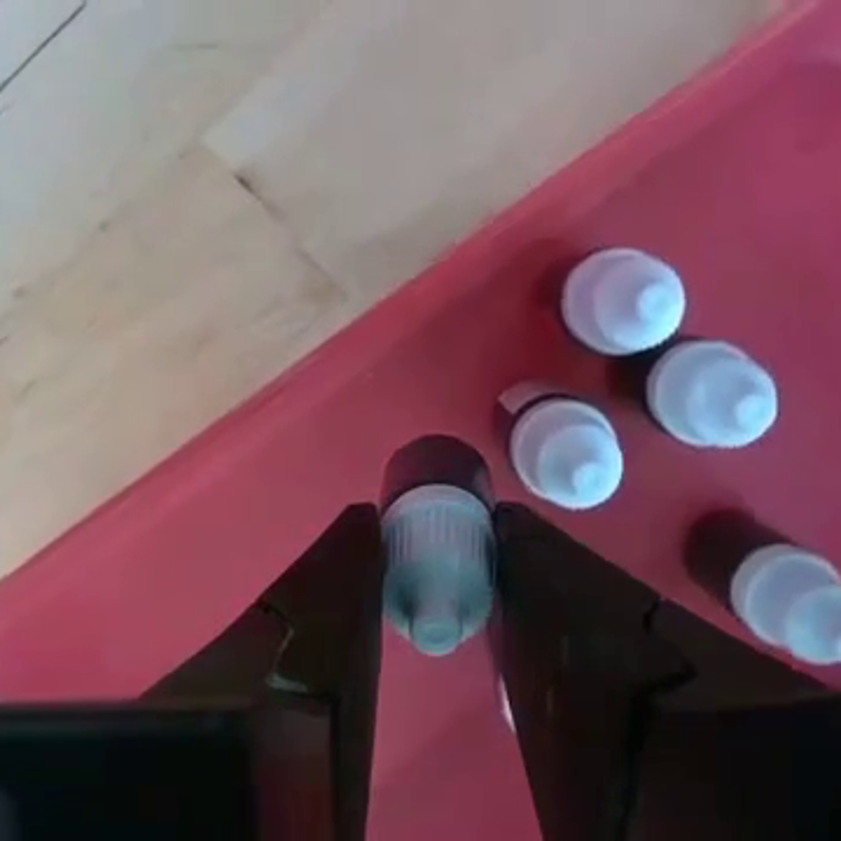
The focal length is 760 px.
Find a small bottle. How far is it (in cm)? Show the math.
Pixel: (622, 290)
Endpoints: (623, 248), (623, 353)
Size in pixels = 353 − 248 = 105 px
Actual size ≈ 1.6 cm
Depth = focal length × actual size ÷ size in pixels = 760 × 1.6 ÷ 105 = 11.6 cm
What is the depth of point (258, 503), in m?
0.167
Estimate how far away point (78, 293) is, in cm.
16.0
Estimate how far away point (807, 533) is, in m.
0.166
